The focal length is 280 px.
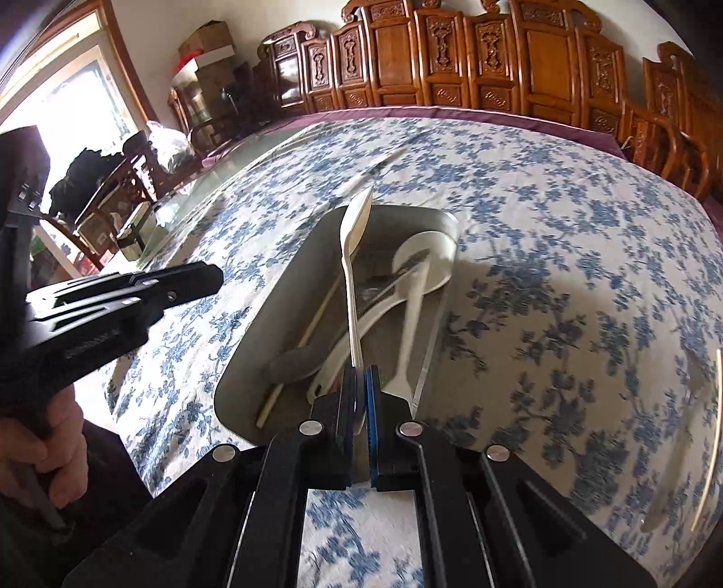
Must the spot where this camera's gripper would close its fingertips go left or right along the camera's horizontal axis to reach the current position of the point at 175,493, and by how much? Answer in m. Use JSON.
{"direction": "left", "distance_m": 0.048}

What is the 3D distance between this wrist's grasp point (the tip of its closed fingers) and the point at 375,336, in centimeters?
9.0

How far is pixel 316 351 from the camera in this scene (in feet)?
0.713

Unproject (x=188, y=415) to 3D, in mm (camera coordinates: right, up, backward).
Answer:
(-158, -101, -208)

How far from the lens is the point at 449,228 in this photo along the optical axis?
0.687 ft

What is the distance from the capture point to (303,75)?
118.6 centimetres

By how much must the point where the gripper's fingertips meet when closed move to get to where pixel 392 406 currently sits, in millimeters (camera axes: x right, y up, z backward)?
(10, 1, 36)

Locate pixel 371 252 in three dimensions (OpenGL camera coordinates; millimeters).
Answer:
(12, 53, -274)

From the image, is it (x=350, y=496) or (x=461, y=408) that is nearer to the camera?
(x=350, y=496)

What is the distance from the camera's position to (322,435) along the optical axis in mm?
77

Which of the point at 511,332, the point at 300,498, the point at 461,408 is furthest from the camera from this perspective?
the point at 511,332

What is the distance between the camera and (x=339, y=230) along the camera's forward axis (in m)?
0.256

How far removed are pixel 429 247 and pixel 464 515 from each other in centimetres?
20.6

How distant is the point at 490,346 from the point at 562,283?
101 millimetres

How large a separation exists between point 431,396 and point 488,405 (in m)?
0.040

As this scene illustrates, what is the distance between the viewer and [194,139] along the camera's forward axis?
1.241m

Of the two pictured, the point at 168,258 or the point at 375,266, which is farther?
the point at 168,258

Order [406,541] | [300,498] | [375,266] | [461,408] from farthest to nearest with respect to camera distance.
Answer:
[375,266] > [461,408] > [406,541] > [300,498]

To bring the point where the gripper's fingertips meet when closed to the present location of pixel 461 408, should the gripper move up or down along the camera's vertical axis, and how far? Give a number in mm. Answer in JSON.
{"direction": "down", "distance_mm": 32}

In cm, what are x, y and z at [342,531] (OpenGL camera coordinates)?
(-1.1, -14.3, -13.4)

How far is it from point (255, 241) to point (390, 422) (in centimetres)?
32.7

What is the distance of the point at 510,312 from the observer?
0.662 ft

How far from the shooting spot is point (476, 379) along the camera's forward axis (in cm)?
17.8

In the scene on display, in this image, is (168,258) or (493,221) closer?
(493,221)

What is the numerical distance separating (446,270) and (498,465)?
0.558 feet

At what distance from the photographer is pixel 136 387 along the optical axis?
24.2 cm

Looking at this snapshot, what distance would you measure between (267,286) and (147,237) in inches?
18.69
